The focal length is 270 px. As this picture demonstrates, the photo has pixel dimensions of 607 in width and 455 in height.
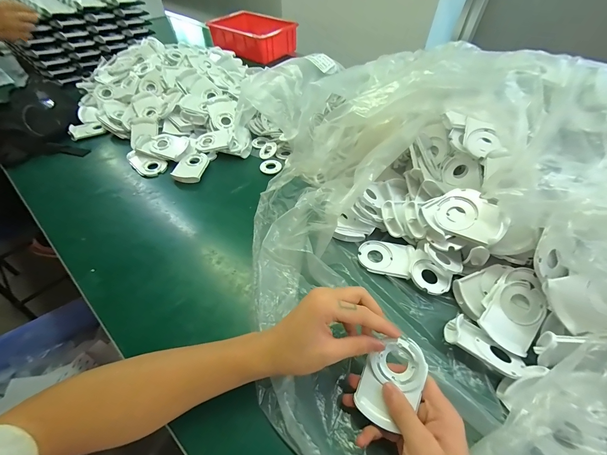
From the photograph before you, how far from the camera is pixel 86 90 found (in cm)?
73.6

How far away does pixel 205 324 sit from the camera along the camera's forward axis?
35.5 cm

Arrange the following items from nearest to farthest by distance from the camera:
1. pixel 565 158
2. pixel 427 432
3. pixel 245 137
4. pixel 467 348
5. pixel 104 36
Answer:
pixel 427 432 < pixel 467 348 < pixel 565 158 < pixel 245 137 < pixel 104 36

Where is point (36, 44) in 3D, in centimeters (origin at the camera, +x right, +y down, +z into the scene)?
(-72.7, -50.0, 72.4)

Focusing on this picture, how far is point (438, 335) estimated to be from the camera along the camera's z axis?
13.21 inches

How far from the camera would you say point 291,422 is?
266mm

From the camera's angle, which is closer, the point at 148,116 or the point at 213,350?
the point at 213,350

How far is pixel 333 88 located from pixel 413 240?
285mm

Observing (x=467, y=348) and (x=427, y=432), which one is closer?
(x=427, y=432)

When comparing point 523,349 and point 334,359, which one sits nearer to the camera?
point 334,359

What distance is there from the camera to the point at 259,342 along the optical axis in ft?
0.88

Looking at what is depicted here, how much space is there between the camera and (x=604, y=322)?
0.27 metres

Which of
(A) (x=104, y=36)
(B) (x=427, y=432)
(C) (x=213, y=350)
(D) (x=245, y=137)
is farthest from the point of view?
(A) (x=104, y=36)

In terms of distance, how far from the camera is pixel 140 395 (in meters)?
0.24

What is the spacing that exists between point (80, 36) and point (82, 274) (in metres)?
0.84

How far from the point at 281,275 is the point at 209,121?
430mm

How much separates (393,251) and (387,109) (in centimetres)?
20.7

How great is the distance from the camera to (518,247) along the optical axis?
33.7 cm

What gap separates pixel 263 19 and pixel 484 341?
1.44 metres

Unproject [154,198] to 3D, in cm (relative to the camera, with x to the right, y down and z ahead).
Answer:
(-28.4, -5.5, 50.5)

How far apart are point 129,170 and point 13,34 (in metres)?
0.56

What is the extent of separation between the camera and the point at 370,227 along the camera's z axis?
429 millimetres

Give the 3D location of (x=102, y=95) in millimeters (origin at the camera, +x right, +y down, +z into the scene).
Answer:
(-518, -342, 686)
